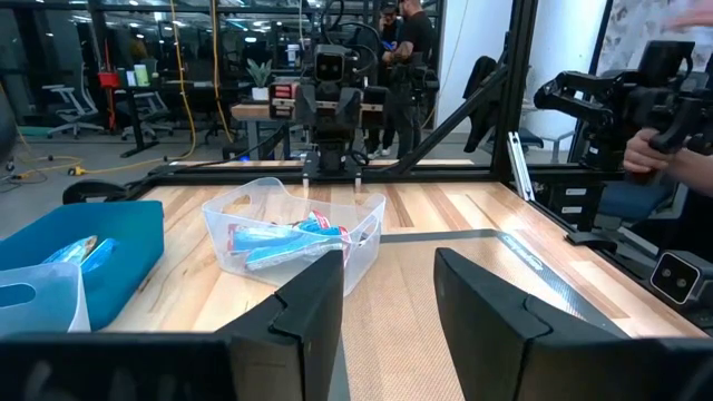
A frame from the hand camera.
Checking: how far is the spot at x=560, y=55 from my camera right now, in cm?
304.5 centimeters.
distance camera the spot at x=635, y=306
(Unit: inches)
15.0 inches.
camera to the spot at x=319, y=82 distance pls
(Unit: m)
0.564 meters.
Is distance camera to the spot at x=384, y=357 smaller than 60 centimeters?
Yep.
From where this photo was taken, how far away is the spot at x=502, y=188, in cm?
73.3 centimeters.
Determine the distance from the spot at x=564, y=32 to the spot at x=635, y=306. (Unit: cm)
337.9 centimeters.
